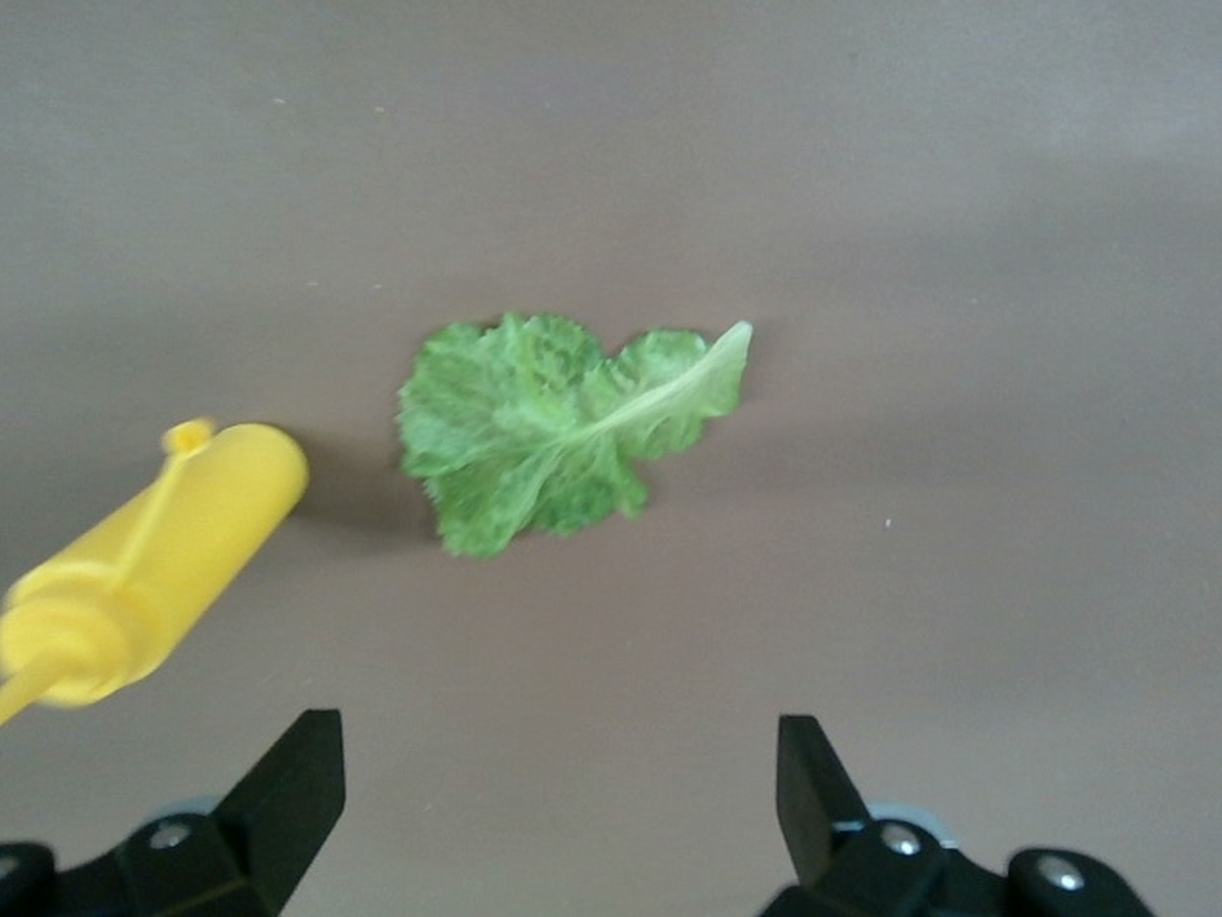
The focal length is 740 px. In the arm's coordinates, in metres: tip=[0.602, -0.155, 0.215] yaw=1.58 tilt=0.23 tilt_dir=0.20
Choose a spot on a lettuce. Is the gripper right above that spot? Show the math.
Lettuce: pixel (527, 425)
Where the gripper would land: (569, 454)
Error right in the picture ≈ -0.018 m
Error up in the picture ≈ 0.015 m
Picture right, in the arm's axes = (cos(yaw), sin(yaw)) = (cos(1.58), sin(1.58)) = (-0.009, 1.000)
Picture up, in the arm's axes = (-sin(yaw), cos(yaw)) = (-1.000, -0.009)
Move = error right × picture right + error up × picture up = -0.018 × (-0.009, 1.000) + 0.015 × (-1.000, -0.009) = (-0.015, -0.018) m
Target = tip + move = (0.602, -0.155) + (-0.015, -0.018) = (0.587, -0.173) m
Length of the move = √((-0.015)² + (-0.018)²) = 0.023 m
Lined up (within 0.02 m)? 0.023 ≥ 0.02, so no
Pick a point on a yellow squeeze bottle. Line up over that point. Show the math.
Yellow squeeze bottle: pixel (100, 612)
Where the gripper would land: (569, 454)
Error right in the picture ≈ -0.141 m
Error up in the picture ≈ -0.004 m
Picture right, in the arm's axes = (cos(yaw), sin(yaw)) = (cos(1.58), sin(1.58)) = (-0.009, 1.000)
Picture up, in the arm's axes = (-sin(yaw), cos(yaw)) = (-1.000, -0.009)
Move = error right × picture right + error up × picture up = -0.141 × (-0.009, 1.000) + (-0.004) × (-1.000, -0.009) = (0.005, -0.141) m
Target = tip + move = (0.602, -0.155) + (0.005, -0.141) = (0.607, -0.296) m
Length of the move = √(0.005² + (-0.141)²) = 0.141 m
Lined up before moving (within 0.02 m)? 0.141 ≥ 0.02, so no
